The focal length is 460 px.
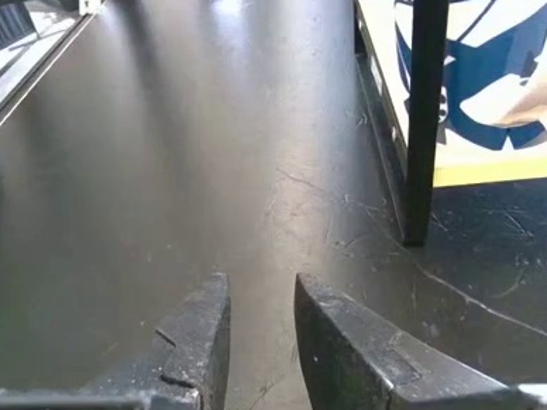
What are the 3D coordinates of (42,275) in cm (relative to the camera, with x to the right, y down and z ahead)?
(-12.6, 3.8, 23.8)

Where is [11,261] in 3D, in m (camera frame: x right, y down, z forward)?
(-0.150, 0.032, 0.248)

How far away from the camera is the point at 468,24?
0.514ft

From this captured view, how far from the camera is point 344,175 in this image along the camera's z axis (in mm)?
267

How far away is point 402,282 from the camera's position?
209 mm

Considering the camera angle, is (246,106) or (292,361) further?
(246,106)

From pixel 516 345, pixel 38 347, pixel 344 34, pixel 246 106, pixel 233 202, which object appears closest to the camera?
pixel 516 345

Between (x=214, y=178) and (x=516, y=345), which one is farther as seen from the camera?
(x=214, y=178)

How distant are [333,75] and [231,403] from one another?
10.24 inches

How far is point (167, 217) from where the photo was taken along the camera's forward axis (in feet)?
0.850

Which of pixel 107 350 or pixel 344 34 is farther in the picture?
pixel 344 34

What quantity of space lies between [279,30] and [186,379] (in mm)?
424

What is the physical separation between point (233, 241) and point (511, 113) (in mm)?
135

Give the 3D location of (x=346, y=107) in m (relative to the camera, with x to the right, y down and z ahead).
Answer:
(0.048, -0.066, 0.321)

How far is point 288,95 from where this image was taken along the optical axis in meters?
0.342

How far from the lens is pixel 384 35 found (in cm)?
28.8

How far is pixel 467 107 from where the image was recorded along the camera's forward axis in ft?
0.588

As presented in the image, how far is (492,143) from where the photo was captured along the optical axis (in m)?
0.191

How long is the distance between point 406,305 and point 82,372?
0.474 feet

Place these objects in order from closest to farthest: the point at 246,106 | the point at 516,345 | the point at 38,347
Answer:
the point at 516,345
the point at 38,347
the point at 246,106

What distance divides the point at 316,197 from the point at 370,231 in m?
0.037

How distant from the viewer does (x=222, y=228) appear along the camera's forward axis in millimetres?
247

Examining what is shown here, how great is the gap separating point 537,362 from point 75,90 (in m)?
0.395
